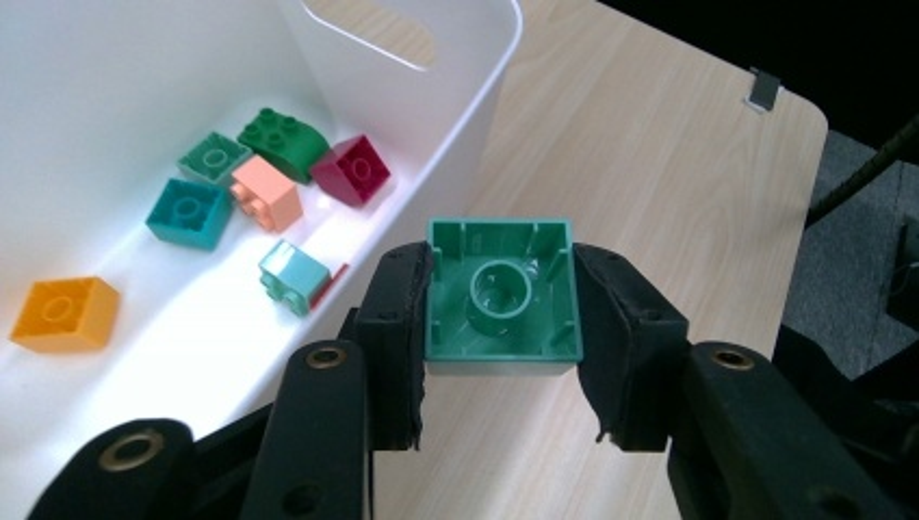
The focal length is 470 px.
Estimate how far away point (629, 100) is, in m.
0.385
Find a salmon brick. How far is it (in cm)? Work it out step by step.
Position in the image: (267, 193)
Edges: (238, 166), (293, 221)
Size in pixels = sqrt((293 - 238)**2 + (221 - 166)**2) = 78 px
Actual size ~ 4.3 cm
Depth = focal length * actual size / size in pixels = 470 * 4.3 / 78 = 25.9 cm
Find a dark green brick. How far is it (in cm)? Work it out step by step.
Position in the image: (282, 141)
Edges: (255, 120), (315, 162)
Size in pixels = sqrt((315 - 255)**2 + (162 - 120)**2) = 73 px
Actual size ~ 4.6 cm
Depth = focal length * actual size / size in pixels = 470 * 4.6 / 73 = 29.6 cm
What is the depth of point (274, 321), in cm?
26.0
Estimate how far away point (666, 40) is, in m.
0.429
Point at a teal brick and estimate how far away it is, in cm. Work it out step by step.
Position in the image: (187, 211)
Edges: (183, 242), (195, 185)
Size in pixels = sqrt((195 - 183)**2 + (242 - 185)**2) = 58 px
Actual size ~ 3.4 cm
Depth = focal length * actual size / size in pixels = 470 * 3.4 / 58 = 27.6 cm
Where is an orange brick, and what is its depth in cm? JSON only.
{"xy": [68, 315], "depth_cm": 22.7}
